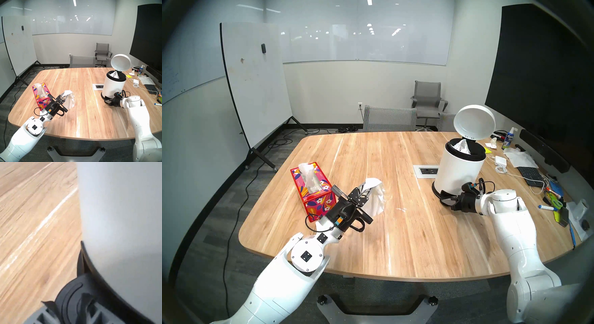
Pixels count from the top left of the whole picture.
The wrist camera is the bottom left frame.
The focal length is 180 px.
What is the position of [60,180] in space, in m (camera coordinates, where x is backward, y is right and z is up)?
(-0.297, -0.033, 0.103)

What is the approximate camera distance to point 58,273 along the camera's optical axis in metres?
0.162

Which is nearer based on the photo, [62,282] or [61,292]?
[61,292]

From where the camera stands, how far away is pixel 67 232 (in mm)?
202

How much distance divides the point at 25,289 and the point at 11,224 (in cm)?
10.2

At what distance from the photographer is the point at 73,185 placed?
278mm

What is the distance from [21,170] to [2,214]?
14.6 cm

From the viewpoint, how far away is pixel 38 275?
161mm

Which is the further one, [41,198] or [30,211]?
[41,198]

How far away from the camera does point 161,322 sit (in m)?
0.076

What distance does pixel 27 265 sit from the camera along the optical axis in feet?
0.559

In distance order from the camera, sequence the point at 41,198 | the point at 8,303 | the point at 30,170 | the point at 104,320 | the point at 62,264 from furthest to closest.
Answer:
the point at 30,170
the point at 41,198
the point at 62,264
the point at 8,303
the point at 104,320

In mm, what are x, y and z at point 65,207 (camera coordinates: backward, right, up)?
(-236, -20, 46)

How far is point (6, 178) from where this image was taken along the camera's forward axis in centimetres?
32.5

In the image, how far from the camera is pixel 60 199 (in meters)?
0.253

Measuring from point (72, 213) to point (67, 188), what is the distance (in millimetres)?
64

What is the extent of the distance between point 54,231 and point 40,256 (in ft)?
0.125

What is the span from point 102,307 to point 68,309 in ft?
0.082

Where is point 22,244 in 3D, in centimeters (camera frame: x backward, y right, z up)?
(-19.3, -6.3, 0.0)

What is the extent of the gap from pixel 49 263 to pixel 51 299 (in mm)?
39

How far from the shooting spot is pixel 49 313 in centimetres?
9.7

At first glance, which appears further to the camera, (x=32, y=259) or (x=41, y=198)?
(x=41, y=198)

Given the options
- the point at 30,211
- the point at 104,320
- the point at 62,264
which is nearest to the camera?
the point at 104,320
